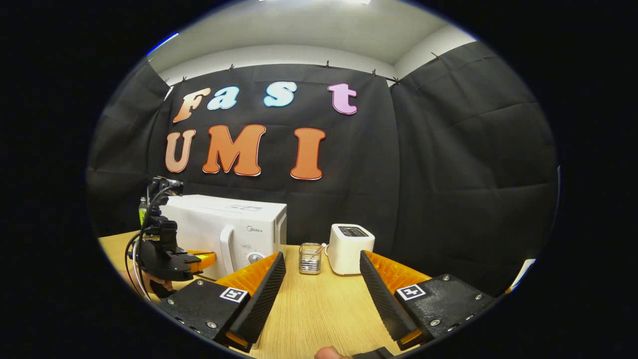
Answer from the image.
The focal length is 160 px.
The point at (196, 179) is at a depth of 66.5 cm.
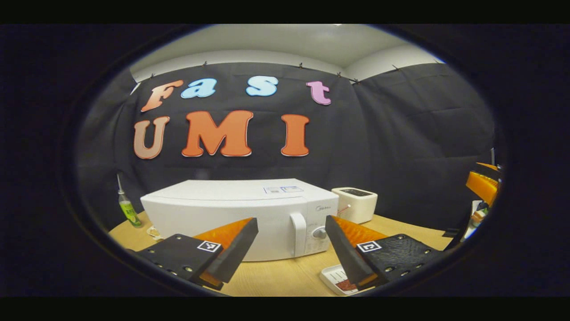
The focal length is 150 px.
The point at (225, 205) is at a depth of 22.3 cm.
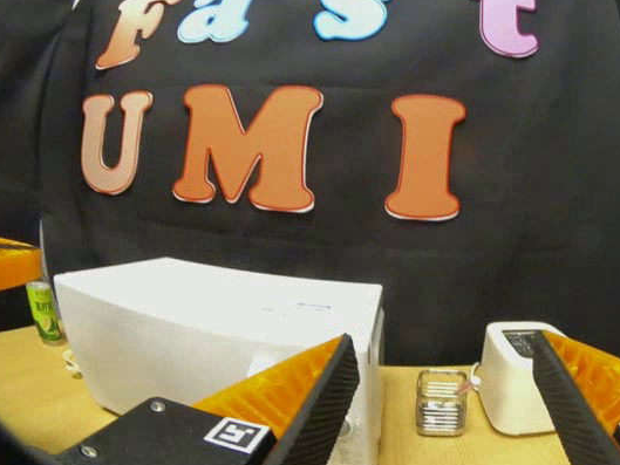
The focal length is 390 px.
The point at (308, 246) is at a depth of 77.9 cm.
